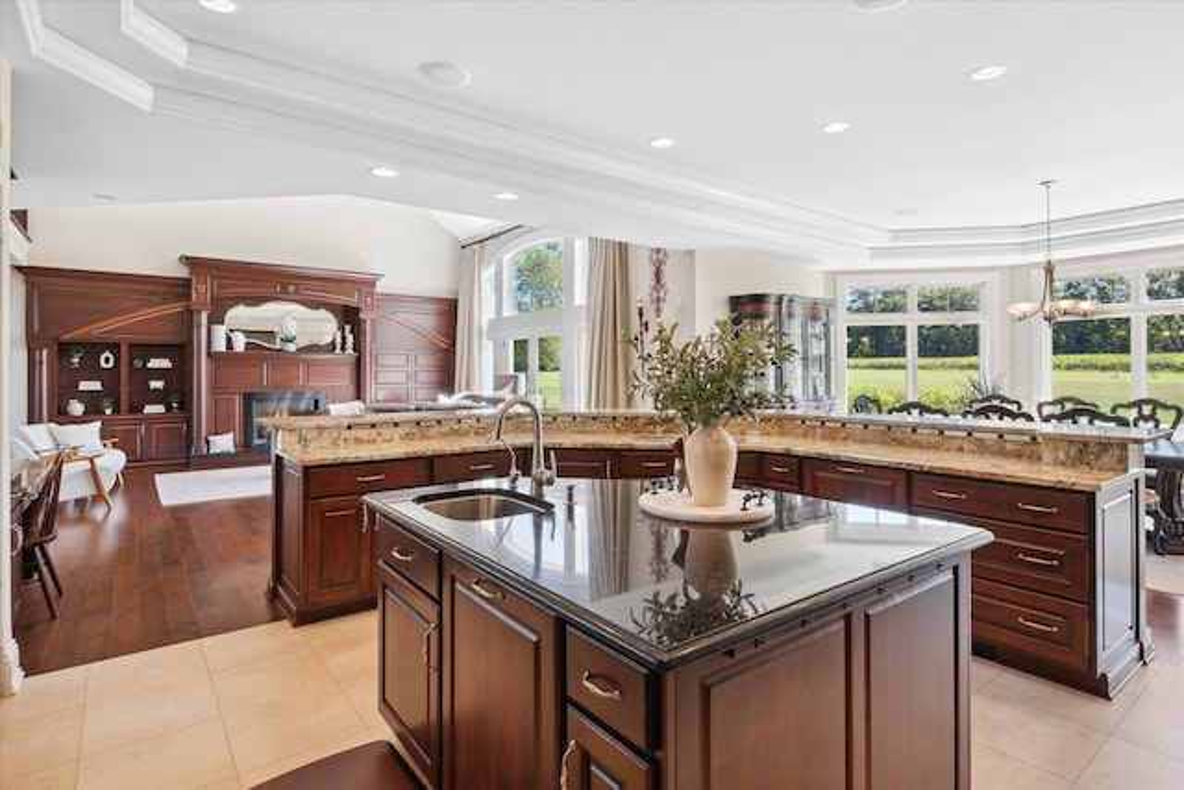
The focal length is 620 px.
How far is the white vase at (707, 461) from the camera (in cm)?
184.8
